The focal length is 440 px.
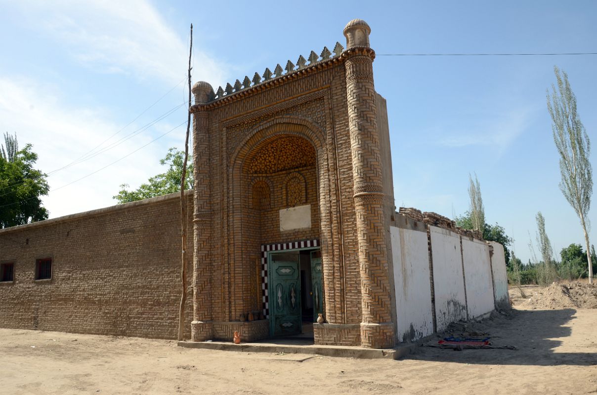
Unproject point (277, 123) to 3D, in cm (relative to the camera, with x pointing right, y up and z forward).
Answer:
(-54, 197, 1155)

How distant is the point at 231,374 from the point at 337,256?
3370mm

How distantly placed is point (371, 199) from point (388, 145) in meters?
2.21

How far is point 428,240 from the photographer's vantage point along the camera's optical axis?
11969 millimetres

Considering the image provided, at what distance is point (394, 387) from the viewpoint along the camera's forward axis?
682 cm

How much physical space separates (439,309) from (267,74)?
7935 mm

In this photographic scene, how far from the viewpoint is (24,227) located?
18.4m

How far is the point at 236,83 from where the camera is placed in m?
12.5

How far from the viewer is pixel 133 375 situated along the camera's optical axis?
8438 millimetres

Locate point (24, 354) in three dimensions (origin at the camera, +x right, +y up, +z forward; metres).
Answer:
(-7.28, -4.17, 11.59)

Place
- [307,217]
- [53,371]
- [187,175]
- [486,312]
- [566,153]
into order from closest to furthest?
1. [53,371]
2. [307,217]
3. [486,312]
4. [566,153]
5. [187,175]

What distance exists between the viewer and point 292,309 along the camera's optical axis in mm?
12367

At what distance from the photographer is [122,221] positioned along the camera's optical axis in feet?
48.3

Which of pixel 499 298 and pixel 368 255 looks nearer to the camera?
pixel 368 255

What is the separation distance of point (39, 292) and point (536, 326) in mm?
18295

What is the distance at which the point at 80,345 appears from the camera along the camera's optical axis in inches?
505

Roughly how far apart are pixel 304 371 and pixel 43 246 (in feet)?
45.7

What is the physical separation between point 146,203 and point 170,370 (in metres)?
6.58

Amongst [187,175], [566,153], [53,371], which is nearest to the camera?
[53,371]

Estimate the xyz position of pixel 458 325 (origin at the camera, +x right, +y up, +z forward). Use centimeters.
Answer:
(456, -363, 1238)

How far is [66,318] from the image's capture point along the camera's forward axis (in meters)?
16.0

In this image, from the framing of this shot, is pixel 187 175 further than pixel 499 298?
Yes

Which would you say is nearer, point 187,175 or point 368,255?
point 368,255
